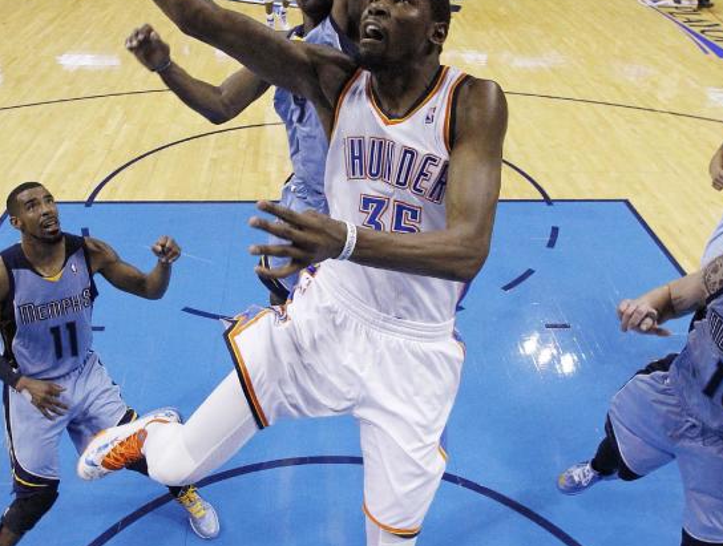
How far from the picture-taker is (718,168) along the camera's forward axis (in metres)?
4.92

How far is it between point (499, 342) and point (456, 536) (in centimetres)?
157

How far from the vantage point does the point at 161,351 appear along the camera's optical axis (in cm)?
501

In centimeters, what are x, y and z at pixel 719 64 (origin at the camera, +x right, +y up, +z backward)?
(457, 266, -1063)

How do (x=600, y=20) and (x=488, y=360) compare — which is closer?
(x=488, y=360)

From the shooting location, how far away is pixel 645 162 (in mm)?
7741

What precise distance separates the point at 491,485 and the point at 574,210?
10.8ft

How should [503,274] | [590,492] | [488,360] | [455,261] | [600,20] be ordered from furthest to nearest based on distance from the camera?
[600,20] → [503,274] → [488,360] → [590,492] → [455,261]

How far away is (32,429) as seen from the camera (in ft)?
10.9

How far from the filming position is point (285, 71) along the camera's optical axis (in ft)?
8.32

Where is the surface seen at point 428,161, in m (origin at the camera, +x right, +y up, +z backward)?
(0.20, 0.33, -2.47)

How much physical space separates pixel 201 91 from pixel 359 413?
1311 millimetres

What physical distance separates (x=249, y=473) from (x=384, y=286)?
6.20 feet

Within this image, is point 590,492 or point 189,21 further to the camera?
point 590,492

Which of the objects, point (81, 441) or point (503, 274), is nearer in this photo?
point (81, 441)

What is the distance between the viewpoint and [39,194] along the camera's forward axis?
3.30 m

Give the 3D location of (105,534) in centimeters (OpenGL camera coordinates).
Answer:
(-112, -115, -379)

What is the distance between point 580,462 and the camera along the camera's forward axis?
418 cm

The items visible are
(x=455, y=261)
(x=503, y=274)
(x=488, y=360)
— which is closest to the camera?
(x=455, y=261)

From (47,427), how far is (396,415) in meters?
1.48

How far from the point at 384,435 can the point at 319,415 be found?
0.22 m

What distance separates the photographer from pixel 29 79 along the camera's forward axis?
32.4ft

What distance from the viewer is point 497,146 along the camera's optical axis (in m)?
2.39
